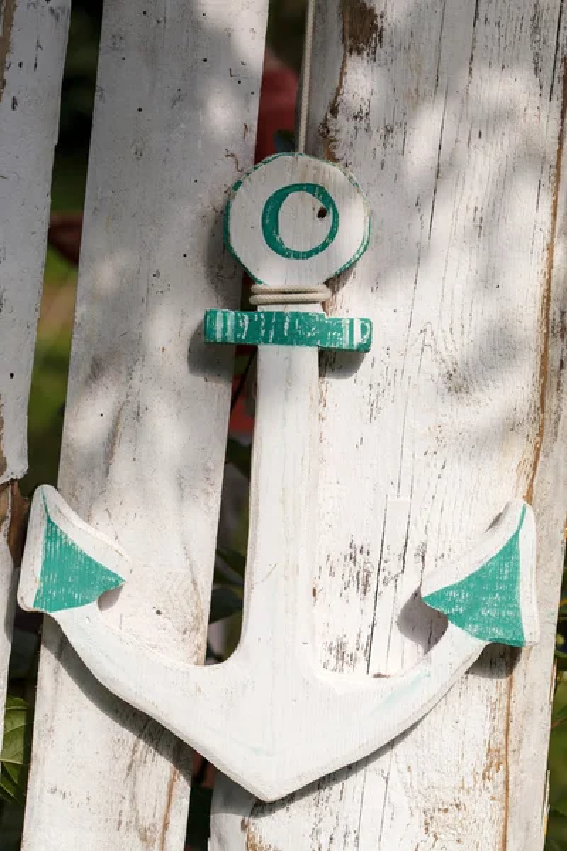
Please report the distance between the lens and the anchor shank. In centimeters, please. 100.9 centimetres.
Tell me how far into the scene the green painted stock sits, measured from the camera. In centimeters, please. 100.3 centimetres.
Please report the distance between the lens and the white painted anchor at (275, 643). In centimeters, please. 101.0 centimetres.
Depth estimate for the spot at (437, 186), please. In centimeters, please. 102.8 centimetres.
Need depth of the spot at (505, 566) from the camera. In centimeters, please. 99.6 centimetres.
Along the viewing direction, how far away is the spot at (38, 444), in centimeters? 123.1 centimetres.
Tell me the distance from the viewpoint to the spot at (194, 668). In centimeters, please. 102.4 centimetres.
